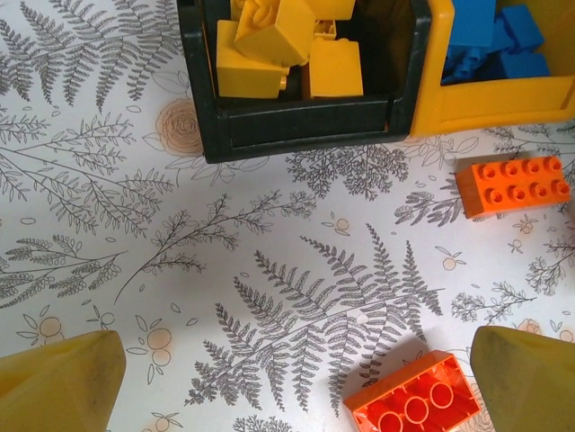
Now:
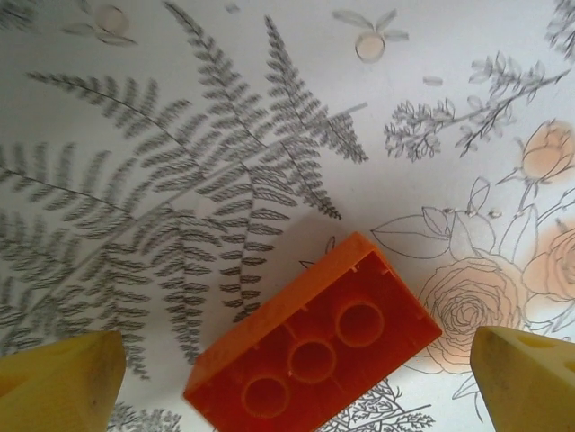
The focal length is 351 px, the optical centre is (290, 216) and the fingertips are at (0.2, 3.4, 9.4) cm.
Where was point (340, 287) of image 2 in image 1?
[434, 372]
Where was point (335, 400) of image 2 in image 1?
out of view
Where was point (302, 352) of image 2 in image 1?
[412, 403]
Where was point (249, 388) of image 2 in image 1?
[382, 418]
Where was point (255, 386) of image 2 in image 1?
[385, 417]
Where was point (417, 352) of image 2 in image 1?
[468, 419]
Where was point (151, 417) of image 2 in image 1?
out of view
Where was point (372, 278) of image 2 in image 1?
[449, 371]
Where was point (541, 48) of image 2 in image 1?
[523, 283]
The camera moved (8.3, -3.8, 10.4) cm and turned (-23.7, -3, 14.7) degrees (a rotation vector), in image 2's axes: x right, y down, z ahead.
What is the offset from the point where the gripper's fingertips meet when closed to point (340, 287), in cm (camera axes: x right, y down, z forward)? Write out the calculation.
Same point in image 1: (434, 372)
Lens distortion: small
Without the rotation = (434, 372) rotated by (23.7, 3, -14.7) degrees = (461, 180)
Parallax in x = 461 - 340 = 121 px
Pixels from centre = 461 - 290 = 171 px
Depth = (focal length * move right - pixels from centre * move ahead) / parallax = (351 * 8.3 - 171 * 10.4) / 121 = (2913.3 - 1778.4) / 121 = 1134.9 / 121 = 9.4 cm
Right of the camera = (x - centre x) * depth / focal length = (340 - 290) * 9.4 / 351 = 1.3 cm
Down from the camera = (y - centre y) * depth / focal length = (287 - 216) * 9.4 / 351 = 1.9 cm
Offset = (right, down, depth) - fingertips = (1.3, 1.9, 9.4) - (0.2, 3.4, 9.4) = (1.1, -1.5, 0.0) cm
Is that point where the fingertips would close? maybe
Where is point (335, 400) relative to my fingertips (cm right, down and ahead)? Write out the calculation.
Same point in image 1: out of view, so can't triangulate
Depth by eye: about 9.5 cm
Right of the camera = (x - centre x) * depth / focal length = (335 - 290) * 9.5 / 351 = 1.2 cm
Down from the camera = (y - centre y) * depth / focal length = (400 - 216) * 9.5 / 351 = 5.0 cm
Offset = (right, down, depth) - fingertips = (1.2, 5.0, 9.5) - (0.2, 3.4, 9.4) = (1.0, 1.6, 0.1) cm
Is that point where the fingertips would close? maybe
